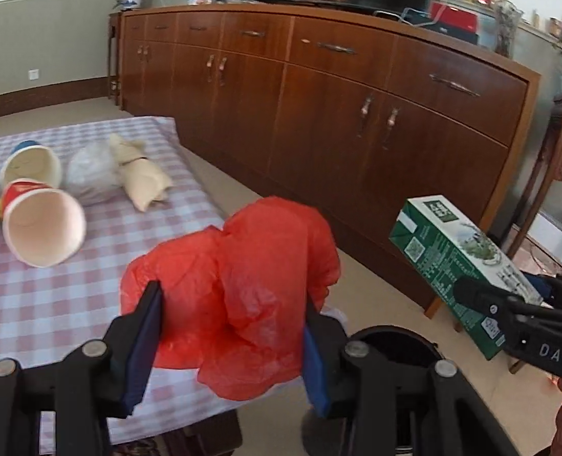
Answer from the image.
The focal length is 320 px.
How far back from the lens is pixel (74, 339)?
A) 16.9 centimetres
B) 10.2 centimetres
A) 16.9 centimetres
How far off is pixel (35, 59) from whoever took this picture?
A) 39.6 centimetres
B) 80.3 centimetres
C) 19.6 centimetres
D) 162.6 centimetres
D) 162.6 centimetres
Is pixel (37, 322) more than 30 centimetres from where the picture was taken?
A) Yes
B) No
B) No
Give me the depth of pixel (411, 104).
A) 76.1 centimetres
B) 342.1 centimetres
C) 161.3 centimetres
A) 76.1 centimetres
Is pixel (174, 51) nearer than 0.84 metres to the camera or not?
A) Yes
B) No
B) No
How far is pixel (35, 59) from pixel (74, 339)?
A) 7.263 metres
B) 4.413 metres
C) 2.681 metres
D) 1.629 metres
C) 2.681 metres
